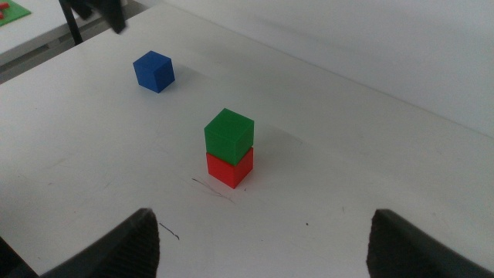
- Should the hand be moved left or right to match up with the green cube at (228, 132)?
- Pretty sure it's left.
- Should the hand be moved left or right to match up with the red cube at (230, 171)?
- Pretty sure it's left.
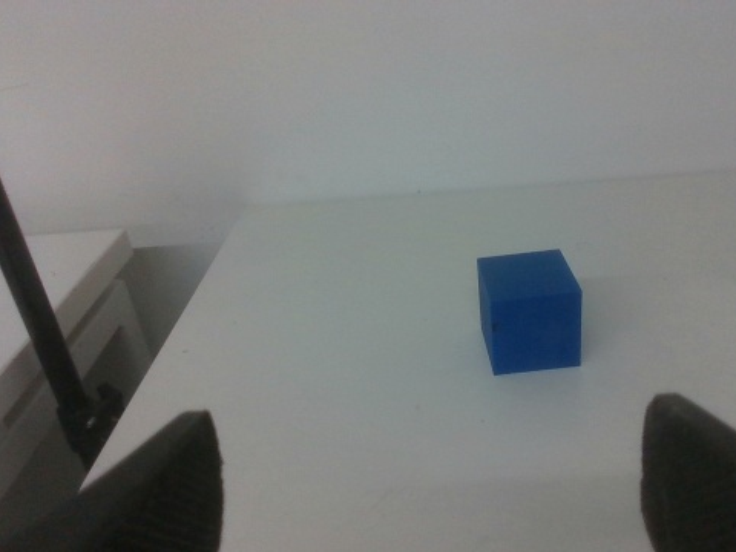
- Should the hand be moved left or right to match up with the blue cube at (531, 313)?
- Pretty sure it's right.
- Should the hand be moved left or right to match up with the thin black rod at (0, 230)?
- Pretty sure it's left.
